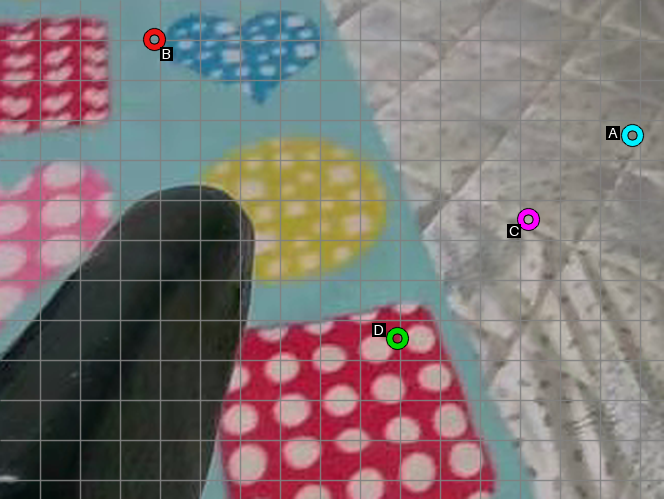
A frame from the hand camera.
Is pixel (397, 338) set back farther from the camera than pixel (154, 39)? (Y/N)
N

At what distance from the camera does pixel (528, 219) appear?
568 millimetres

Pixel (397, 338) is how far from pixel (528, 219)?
144 millimetres

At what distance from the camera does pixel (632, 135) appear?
632 millimetres

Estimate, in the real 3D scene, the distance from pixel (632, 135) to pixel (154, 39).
391 millimetres

